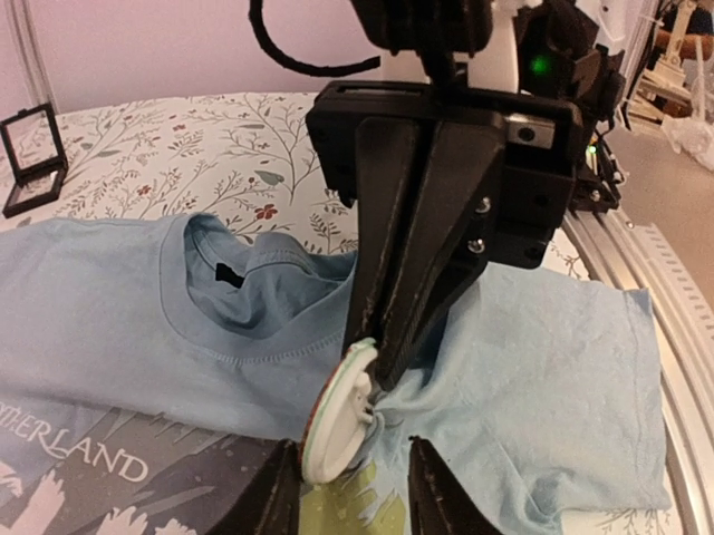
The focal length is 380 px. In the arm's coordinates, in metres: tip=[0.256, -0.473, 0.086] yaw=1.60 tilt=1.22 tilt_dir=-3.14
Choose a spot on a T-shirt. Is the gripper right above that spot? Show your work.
T-shirt: at (533, 398)
Where the gripper would land: (354, 454)
Offset right in the image ≈ 0.105 m
Offset up in the image ≈ 0.048 m
Image right, in the arm's axes = (cos(yaw), sin(yaw)) = (cos(1.60), sin(1.60)) = (-0.029, 1.000)
Image up, in the arm's axes = (-sin(yaw), cos(yaw)) = (-1.000, -0.029)
Move = offset right * image right + offset up * image up = 0.105 * (-0.029, 1.000) + 0.048 * (-1.000, -0.029) = (-0.051, 0.104) m
Goal = tip + move = (0.256, -0.473) + (-0.051, 0.104) = (0.205, -0.369) m
Length of the move = sqrt((-0.051)^2 + 0.104^2) = 0.116 m
Lined up (within 0.02 m)? 0.116 >= 0.02, so no
